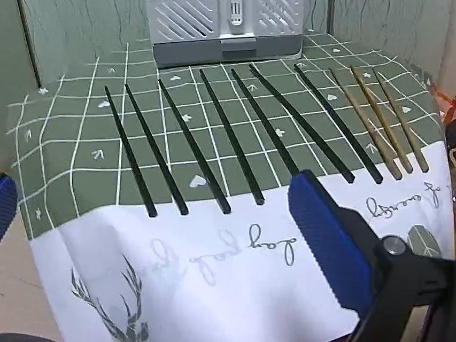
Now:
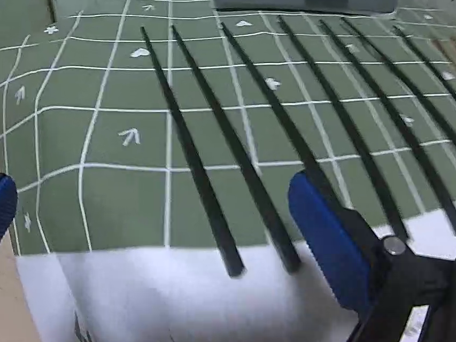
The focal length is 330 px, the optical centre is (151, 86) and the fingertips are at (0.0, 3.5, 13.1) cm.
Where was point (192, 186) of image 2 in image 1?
[132, 176]
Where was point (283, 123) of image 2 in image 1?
[188, 140]
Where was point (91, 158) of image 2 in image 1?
[76, 166]
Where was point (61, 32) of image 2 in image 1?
[50, 92]
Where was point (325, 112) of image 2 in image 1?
[218, 132]
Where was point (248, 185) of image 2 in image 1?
[163, 174]
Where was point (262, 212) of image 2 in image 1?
[170, 187]
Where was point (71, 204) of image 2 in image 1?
[66, 194]
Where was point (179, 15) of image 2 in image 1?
[131, 75]
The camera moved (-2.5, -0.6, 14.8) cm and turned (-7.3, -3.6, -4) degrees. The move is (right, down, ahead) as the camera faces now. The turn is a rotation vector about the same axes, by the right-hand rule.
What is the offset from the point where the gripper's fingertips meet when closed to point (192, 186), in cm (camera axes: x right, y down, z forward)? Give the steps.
Same point in image 1: (132, 176)
Lens distortion: small
Without the rotation = (132, 176) rotated by (7.3, 3.6, 4) degrees = (148, 131)
Shift in y = 131 - 186 = -55 px
Pixels from centre = 131 - 86 = 45 px
Depth = (focal length * move down - pixels from centre * move ahead) / shift = (330 * (-0.6) - 45 * 14.8) / (-55) = (-198 - 666) / (-55) = -864 / (-55) = 15.7 cm
Right of the camera ≈ 2.1 cm
Down from the camera ≈ 4.9 cm
Offset = (right, down, depth) - fingertips = (2.1, 4.9, 15.7) - (0.0, 3.5, 13.1) = (2.1, 1.4, 2.6) cm
Is that point where the fingertips would close? no
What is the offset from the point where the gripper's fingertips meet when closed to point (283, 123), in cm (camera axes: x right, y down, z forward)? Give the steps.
Same point in image 1: (188, 140)
Lens distortion: too large to triangulate
Depth by eye ≈ 19.6 cm
Right of the camera ≈ 8.3 cm
Down from the camera ≈ 2.3 cm
Offset = (right, down, depth) - fingertips = (8.3, 2.3, 19.6) - (0.0, 3.5, 13.1) = (8.3, -1.2, 6.5) cm
Is that point where the fingertips would close? no
